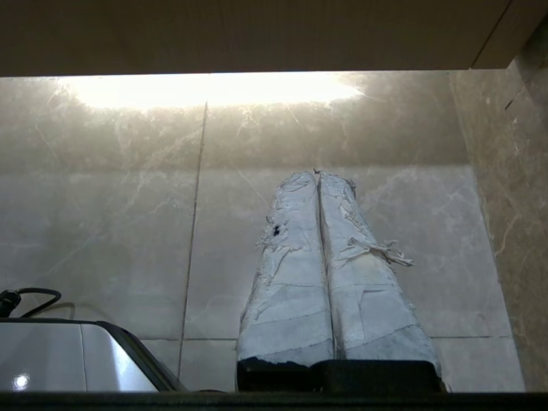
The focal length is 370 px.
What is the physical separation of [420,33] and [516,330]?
0.490 meters

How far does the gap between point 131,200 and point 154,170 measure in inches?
2.91

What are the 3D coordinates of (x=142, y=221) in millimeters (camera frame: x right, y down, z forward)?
(-245, 29, 696)

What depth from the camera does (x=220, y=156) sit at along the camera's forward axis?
2.474 feet

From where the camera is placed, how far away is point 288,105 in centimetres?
80.5

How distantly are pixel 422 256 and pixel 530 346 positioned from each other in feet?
0.679

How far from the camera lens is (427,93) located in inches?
31.83

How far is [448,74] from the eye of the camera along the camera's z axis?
0.823 metres

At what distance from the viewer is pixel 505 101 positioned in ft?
2.015

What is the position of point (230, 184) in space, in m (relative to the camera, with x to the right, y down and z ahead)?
(-0.085, -0.042, 0.726)

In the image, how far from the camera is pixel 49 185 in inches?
28.76

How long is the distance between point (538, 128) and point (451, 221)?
21.1cm

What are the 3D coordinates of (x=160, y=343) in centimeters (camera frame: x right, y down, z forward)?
(-18.8, 22.9, 61.4)

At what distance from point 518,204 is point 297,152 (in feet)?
1.325

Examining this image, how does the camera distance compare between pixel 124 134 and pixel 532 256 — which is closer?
pixel 532 256

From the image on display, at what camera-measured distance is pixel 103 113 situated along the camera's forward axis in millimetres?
801

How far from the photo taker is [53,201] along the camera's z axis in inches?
28.15

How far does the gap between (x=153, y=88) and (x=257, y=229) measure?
0.414 m

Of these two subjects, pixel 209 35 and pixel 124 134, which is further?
pixel 124 134

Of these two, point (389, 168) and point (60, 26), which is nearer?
point (60, 26)

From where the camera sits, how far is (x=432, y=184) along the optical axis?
0.709 m
